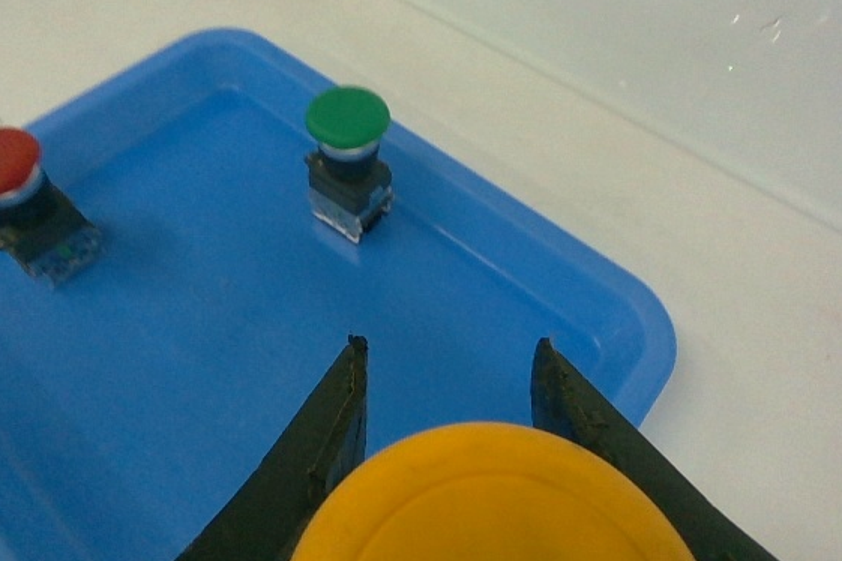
[request] Would the green button at (x=348, y=117) have a bigger row number than the yellow cap at (x=466, y=500) in an image array where row 0 is the top?
[reply] No
[request] Which would a lidar pulse from the camera bounce back from later: the yellow cap at (x=466, y=500) or the green button at (x=348, y=117)?
[reply] The green button
